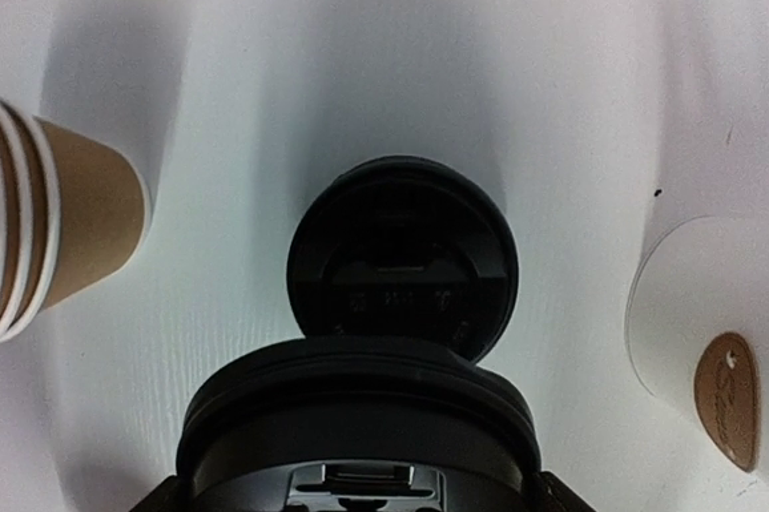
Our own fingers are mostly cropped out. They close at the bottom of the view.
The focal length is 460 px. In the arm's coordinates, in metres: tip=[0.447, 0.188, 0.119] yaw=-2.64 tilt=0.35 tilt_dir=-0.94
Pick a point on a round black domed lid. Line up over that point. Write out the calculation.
Round black domed lid: at (361, 462)
Going straight down, the gripper lands at: (360, 504)
Gap right in the picture ≈ 0.002 m
Gap up in the picture ≈ 0.024 m
Picture right, in the arm's axes = (cos(yaw), sin(yaw)) = (cos(-2.64), sin(-2.64)) = (-0.877, -0.481)
Picture up, in the arm's axes = (-sin(yaw), cos(yaw)) = (0.481, -0.877)
Move = gap right · picture right + gap up · picture up = 0.002 · (-0.877, -0.481) + 0.024 · (0.481, -0.877) = (0.010, -0.022) m
Target = tip + move = (0.447, 0.188) + (0.010, -0.022) = (0.457, 0.166) m
Length of the move = √(0.010² + (-0.022)²) = 0.024 m
Already lined up (within 0.02 m)? 0.024 ≥ 0.02, so no
